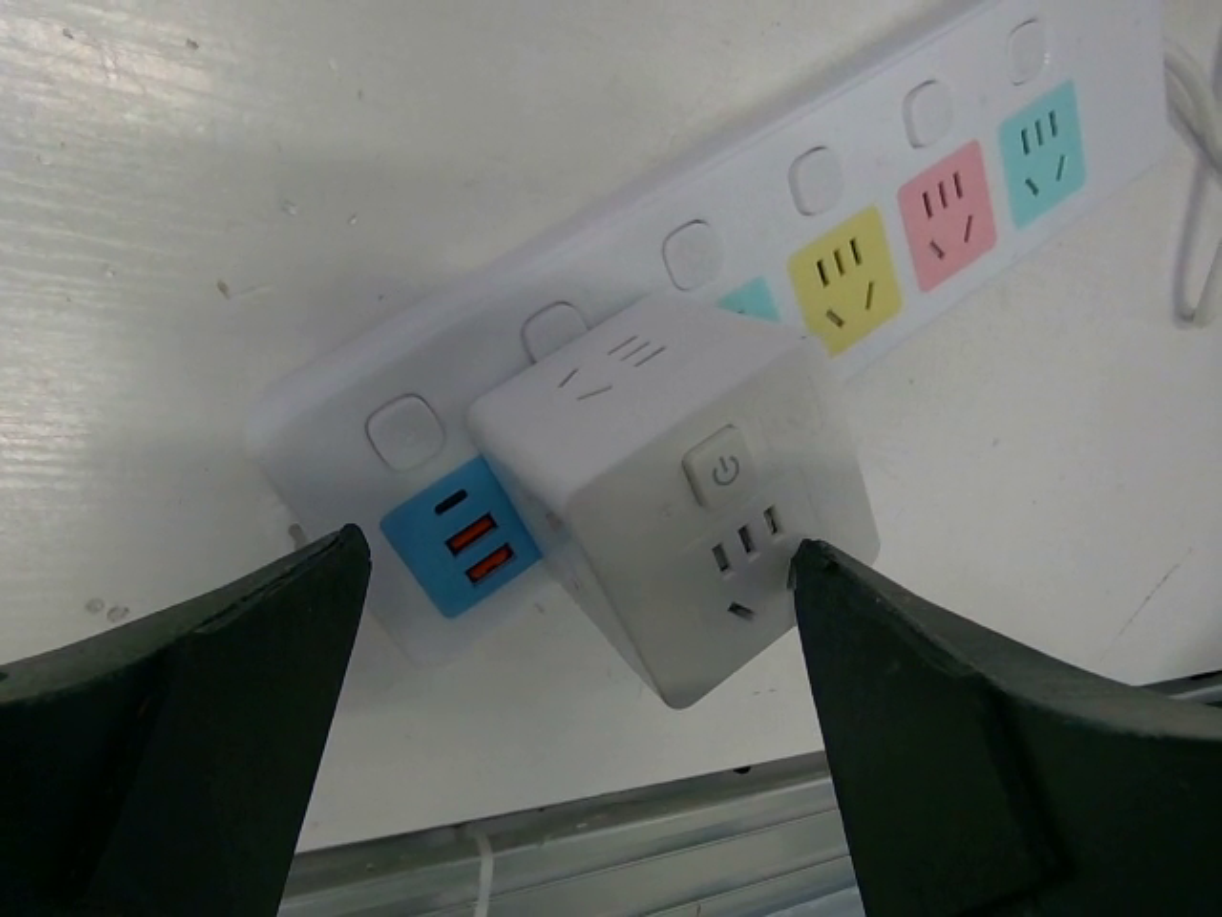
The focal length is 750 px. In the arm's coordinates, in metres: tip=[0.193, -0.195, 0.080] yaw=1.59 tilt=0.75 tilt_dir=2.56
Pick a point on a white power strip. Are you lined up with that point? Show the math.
White power strip: at (854, 211)
Going straight down, the gripper lands at: (578, 552)
Gap right in the picture ≈ 0.102 m
Gap up in the picture ≈ 0.069 m
Picture right, in the arm's axes = (cos(yaw), sin(yaw)) = (cos(1.59), sin(1.59)) = (-0.019, 1.000)
Picture up, in the arm's axes = (-sin(yaw), cos(yaw)) = (-1.000, -0.019)
Move = gap right × picture right + gap up × picture up = 0.102 × (-0.019, 1.000) + 0.069 × (-1.000, -0.019) = (-0.071, 0.101) m
Target = tip + move = (0.193, -0.195) + (-0.071, 0.101) = (0.122, -0.094) m
Length of the move = √((-0.071)² + 0.101²) = 0.123 m
Lined up (within 0.02 m)? 0.123 ≥ 0.02, so no
